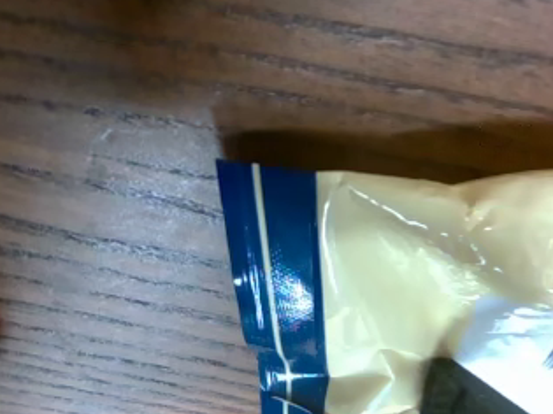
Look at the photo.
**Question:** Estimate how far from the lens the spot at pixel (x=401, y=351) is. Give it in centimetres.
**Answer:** 9.2 cm

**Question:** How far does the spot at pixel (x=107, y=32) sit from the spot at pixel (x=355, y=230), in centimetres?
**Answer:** 4.1 cm

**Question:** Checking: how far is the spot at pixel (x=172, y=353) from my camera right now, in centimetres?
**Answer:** 10.1 cm

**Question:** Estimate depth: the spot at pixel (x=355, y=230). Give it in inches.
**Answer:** 3.1 in

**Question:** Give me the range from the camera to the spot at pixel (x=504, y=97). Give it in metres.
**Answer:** 0.078 m

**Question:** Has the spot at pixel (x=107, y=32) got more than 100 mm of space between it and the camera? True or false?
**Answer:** false

